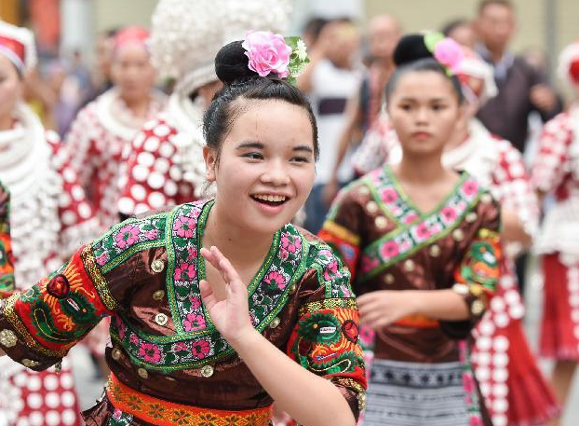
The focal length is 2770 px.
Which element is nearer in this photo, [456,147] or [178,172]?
[178,172]

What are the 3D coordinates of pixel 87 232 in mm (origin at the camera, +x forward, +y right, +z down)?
(10290, -752, 73)

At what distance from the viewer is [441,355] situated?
343 inches

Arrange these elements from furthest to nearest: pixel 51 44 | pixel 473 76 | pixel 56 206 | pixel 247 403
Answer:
pixel 51 44 > pixel 473 76 > pixel 56 206 > pixel 247 403

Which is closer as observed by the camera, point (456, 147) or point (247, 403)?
point (247, 403)

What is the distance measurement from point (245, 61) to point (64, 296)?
2.64 feet

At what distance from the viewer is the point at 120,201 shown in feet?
30.0

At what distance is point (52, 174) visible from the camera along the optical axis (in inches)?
407

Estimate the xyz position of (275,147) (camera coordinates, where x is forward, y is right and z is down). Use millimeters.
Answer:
(5806, -30, -137)

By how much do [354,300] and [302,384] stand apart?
28.8 inches

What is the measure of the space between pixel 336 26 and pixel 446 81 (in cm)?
1046

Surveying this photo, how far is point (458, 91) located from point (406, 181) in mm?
548

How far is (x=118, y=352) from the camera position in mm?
6066

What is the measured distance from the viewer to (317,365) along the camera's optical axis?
5.72 metres

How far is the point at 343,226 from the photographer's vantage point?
867 centimetres

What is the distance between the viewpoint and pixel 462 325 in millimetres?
8466

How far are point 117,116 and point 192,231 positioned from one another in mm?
8086

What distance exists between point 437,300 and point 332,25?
11502mm

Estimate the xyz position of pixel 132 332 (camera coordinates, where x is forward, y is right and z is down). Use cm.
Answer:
(599, -34, 26)

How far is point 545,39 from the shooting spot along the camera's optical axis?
4006 cm

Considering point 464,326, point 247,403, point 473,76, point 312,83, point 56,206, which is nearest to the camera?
point 247,403

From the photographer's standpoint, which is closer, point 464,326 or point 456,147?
point 464,326

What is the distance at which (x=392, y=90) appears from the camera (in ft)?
30.2
